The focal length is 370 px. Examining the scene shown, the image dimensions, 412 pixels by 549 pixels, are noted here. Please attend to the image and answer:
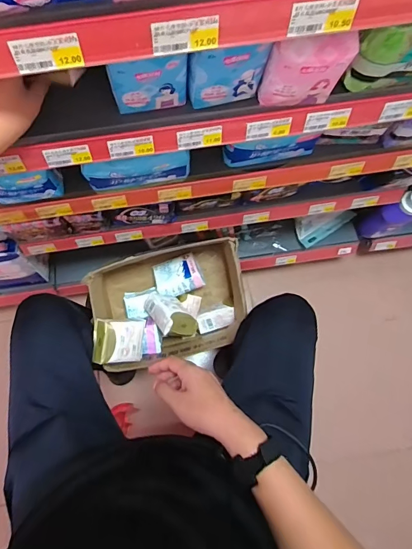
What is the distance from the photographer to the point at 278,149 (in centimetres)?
60.5

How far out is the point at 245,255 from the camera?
3.634ft

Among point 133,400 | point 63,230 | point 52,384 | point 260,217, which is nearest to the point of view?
point 52,384

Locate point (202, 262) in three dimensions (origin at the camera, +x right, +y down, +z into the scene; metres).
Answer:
(-0.015, -0.041, 1.066)

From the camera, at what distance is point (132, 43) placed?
0.999ft

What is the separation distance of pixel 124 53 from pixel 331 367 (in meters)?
1.555

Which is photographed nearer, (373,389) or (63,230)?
(63,230)

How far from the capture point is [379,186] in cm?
81.1

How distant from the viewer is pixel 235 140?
1.620 feet

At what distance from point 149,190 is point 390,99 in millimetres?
377

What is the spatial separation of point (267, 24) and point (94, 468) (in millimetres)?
594

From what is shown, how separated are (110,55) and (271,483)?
19.15 inches

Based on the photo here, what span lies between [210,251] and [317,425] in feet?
3.382

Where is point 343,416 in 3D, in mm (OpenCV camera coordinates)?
(530, 540, 1627)

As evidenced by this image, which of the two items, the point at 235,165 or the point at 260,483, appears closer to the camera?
the point at 260,483

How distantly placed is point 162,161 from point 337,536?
0.481 meters

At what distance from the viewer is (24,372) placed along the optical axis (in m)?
0.628

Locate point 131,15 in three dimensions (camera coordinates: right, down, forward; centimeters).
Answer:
(-6.3, -21.9, 28.5)

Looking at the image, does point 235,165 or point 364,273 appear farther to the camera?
point 364,273

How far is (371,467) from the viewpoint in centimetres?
156.4

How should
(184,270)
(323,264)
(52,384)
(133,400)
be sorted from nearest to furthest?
(52,384)
(184,270)
(133,400)
(323,264)

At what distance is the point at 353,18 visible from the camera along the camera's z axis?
0.326 meters

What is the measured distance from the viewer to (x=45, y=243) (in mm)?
787
